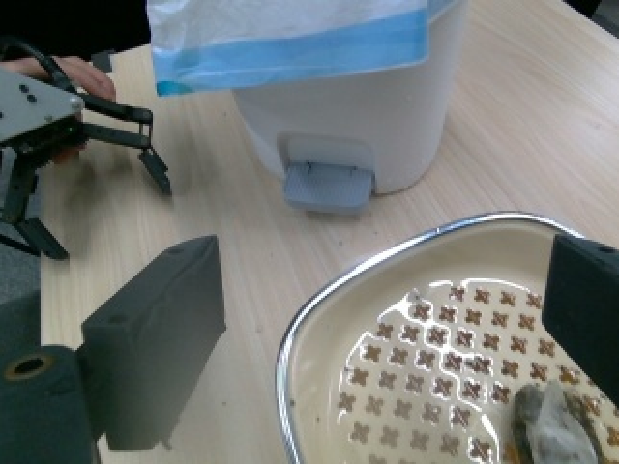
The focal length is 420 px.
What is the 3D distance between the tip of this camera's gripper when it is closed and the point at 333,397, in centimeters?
8.3

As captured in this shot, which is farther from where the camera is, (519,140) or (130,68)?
(130,68)

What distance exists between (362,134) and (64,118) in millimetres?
219

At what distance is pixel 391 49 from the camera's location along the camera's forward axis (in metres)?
0.168

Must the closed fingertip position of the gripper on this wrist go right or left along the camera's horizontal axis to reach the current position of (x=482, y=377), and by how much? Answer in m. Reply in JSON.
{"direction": "right", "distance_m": 0.052}

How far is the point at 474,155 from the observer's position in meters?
0.360

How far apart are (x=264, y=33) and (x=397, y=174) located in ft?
0.541

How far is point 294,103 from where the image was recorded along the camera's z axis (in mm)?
272

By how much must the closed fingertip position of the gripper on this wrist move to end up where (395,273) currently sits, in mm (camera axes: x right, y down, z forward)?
(18, 11, 66)

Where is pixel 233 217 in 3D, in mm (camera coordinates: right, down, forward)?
(-63, -12, 361)

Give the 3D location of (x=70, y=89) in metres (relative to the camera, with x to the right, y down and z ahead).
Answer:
(-0.169, -0.101, 0.312)

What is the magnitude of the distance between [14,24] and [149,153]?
1178 mm

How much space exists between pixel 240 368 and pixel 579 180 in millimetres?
304

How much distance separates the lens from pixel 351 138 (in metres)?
0.294

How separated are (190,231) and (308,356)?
22.6 cm

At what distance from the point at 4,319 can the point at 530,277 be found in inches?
18.28

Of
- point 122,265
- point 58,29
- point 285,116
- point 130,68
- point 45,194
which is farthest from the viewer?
point 58,29

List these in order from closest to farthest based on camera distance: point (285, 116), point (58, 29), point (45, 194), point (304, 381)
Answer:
1. point (304, 381)
2. point (285, 116)
3. point (45, 194)
4. point (58, 29)

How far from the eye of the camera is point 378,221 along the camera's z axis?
0.337 metres

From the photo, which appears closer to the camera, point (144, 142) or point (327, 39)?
point (327, 39)

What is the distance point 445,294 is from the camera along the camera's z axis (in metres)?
0.186

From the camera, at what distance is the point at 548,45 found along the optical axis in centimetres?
43.0

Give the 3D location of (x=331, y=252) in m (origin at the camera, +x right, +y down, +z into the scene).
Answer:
(0.018, 0.016, 0.327)

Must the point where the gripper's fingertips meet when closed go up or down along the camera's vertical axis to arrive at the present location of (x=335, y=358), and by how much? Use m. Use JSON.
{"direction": "down", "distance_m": 0.046}

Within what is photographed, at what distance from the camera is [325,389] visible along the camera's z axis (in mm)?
168

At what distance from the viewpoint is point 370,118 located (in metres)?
0.273
